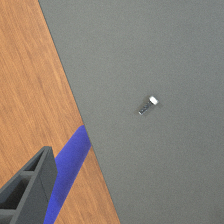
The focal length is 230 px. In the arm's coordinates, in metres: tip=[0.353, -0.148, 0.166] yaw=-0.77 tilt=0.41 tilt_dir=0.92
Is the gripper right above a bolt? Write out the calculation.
Bolt: at (148, 104)
Where the gripper would land: (140, 93)
Error right in the picture ≈ 0.010 m
Error up in the picture ≈ -0.011 m
Picture right, in the arm's axes = (cos(yaw), sin(yaw)) = (cos(-0.77), sin(-0.77)) = (0.718, -0.696)
Picture up, in the arm's axes = (-sin(yaw), cos(yaw)) = (0.696, 0.718)
Move = error right · picture right + error up · picture up = 0.010 · (0.718, -0.696) + (-0.011) · (0.696, 0.718) = (0.000, -0.015) m
Goal = tip + move = (0.353, -0.148) + (0.000, -0.015) = (0.353, -0.163) m
Length of the move = √(0.000² + (-0.015)²) = 0.015 m
Lined up (within 0.02 m)? 0.015 < 0.02, so yes
